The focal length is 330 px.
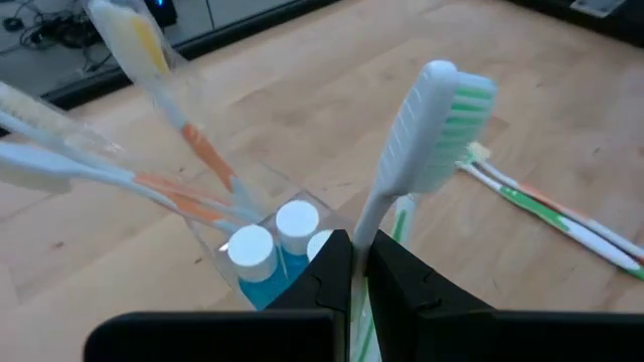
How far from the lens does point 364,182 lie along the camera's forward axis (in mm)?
307

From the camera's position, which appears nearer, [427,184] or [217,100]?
[427,184]

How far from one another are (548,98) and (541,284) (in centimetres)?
24.7

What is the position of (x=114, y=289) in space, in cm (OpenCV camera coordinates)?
(-16.0, 8.0, 24.5)

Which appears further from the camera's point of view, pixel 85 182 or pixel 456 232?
pixel 85 182

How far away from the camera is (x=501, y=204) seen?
29.1 cm

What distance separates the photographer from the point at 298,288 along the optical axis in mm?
67

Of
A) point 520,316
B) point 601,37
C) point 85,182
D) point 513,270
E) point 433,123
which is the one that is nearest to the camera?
point 520,316

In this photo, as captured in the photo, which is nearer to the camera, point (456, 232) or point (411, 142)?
point (411, 142)

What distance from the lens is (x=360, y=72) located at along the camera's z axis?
1.364ft

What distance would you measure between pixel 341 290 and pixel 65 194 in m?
0.34

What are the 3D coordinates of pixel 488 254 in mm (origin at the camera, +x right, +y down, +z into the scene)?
(132, 57, 261)

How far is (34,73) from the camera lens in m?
1.91

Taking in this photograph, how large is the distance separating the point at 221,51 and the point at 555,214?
0.43 metres

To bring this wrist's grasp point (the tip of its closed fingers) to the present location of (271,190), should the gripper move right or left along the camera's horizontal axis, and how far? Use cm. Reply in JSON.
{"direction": "left", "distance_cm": 5.9}

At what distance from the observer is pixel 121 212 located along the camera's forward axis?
28.7 centimetres

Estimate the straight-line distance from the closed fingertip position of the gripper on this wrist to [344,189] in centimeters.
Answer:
19.3

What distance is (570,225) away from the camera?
10.64 inches

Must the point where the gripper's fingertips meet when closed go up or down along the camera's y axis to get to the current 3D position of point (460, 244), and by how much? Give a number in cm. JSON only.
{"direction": "down", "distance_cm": 3.1}

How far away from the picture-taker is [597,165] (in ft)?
1.04

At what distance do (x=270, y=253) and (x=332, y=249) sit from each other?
78 millimetres

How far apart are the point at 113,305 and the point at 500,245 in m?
0.30

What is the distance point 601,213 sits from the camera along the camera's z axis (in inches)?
11.14

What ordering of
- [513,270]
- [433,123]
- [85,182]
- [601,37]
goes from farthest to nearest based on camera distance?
[601,37], [85,182], [513,270], [433,123]

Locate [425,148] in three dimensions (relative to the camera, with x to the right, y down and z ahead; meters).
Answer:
(0.023, -0.008, 0.074)

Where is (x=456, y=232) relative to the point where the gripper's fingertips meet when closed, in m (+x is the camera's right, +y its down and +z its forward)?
(0.101, 0.022, 0.164)

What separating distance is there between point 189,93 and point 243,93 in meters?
0.06
